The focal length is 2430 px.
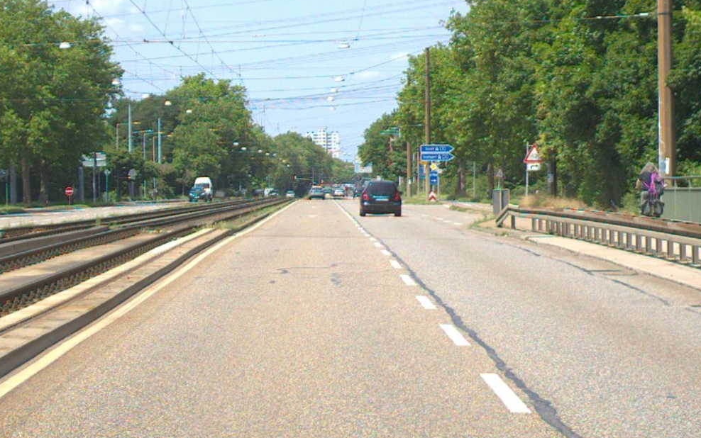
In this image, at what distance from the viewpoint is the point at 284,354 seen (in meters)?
19.3

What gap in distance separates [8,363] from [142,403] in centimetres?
178

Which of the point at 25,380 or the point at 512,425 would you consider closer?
the point at 512,425

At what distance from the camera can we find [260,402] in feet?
50.4

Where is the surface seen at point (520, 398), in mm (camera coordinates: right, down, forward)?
(1092, 1149, 15641)

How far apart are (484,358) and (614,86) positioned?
57.6m

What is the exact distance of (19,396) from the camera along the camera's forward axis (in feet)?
51.2

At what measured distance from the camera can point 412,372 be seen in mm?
17785

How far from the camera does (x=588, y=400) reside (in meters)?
15.8

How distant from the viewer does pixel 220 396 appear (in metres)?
15.7

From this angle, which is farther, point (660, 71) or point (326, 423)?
point (660, 71)

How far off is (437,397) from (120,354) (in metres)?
4.18

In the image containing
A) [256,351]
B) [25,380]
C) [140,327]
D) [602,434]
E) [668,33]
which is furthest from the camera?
[668,33]

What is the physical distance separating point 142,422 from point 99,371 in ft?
11.6

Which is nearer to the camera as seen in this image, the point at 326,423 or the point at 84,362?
the point at 326,423

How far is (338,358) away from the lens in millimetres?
18909

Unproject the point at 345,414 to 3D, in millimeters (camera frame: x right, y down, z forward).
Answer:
(-32, 1167, 14603)

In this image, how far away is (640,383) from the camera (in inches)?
675

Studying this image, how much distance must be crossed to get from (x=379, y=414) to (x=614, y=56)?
62.9 m

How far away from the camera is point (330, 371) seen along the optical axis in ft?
58.1

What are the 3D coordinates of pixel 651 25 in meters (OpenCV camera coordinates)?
(9.70, -6.17, 78.22)

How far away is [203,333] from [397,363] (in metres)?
3.38

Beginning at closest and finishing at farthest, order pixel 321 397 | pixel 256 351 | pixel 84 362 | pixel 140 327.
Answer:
1. pixel 321 397
2. pixel 84 362
3. pixel 256 351
4. pixel 140 327
